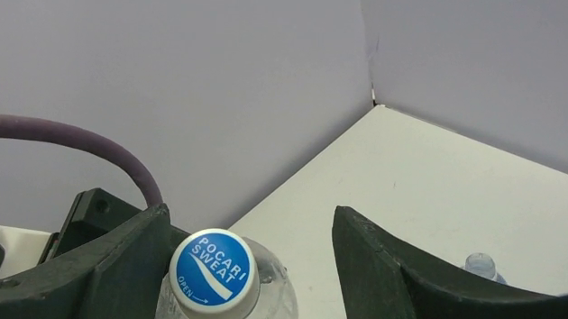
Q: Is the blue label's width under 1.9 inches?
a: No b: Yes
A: b
